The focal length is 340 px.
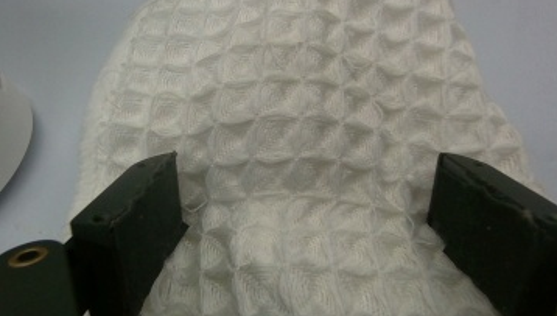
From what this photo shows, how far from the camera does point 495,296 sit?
0.249 ft

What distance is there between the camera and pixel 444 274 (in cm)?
8.7

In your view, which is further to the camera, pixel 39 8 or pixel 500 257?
pixel 39 8

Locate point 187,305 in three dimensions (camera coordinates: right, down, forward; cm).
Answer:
(-2.4, 3.9, 8.8)

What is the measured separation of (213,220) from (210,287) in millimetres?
18

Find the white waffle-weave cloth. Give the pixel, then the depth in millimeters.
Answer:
(307, 162), 102 millimeters

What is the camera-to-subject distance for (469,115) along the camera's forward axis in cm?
11.7

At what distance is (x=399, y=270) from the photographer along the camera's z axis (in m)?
0.087

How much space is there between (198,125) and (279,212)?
0.037m

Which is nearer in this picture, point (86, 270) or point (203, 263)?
point (86, 270)

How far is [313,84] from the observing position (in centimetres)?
10.9

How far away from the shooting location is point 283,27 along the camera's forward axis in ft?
0.388

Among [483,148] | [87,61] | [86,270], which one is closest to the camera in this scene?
[86,270]

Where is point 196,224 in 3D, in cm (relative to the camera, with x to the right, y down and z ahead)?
(-2.4, 1.9, 9.8)

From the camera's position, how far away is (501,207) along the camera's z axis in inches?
2.86

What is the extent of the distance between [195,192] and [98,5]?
5.73 inches

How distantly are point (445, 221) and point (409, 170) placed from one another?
2.0cm

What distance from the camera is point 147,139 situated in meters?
0.108
